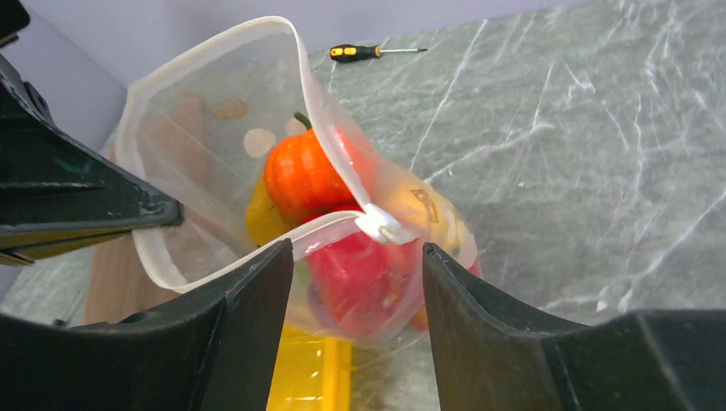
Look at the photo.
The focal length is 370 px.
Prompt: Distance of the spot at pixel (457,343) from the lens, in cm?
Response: Approx. 8.8 centimetres

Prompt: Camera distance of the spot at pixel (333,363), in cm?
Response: Approx. 30.1 centimetres

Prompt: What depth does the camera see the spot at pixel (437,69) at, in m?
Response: Approx. 0.508 metres

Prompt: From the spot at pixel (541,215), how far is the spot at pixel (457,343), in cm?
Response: Approx. 30.6 centimetres

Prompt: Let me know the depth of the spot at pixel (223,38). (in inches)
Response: Approx. 8.8 inches

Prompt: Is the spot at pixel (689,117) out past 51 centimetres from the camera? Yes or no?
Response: No

